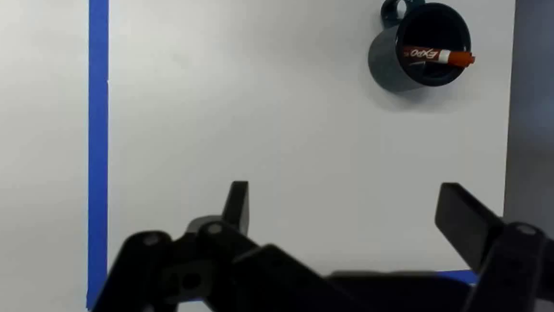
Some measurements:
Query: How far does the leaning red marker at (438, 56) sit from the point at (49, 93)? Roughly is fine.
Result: 49 cm
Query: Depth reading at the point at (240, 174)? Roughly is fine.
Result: 49 cm
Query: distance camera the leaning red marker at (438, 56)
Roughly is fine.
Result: 45 cm
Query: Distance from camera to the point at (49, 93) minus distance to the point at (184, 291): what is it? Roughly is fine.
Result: 33 cm
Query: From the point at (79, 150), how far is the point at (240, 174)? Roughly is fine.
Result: 21 cm
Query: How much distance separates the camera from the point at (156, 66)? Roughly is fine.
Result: 46 cm
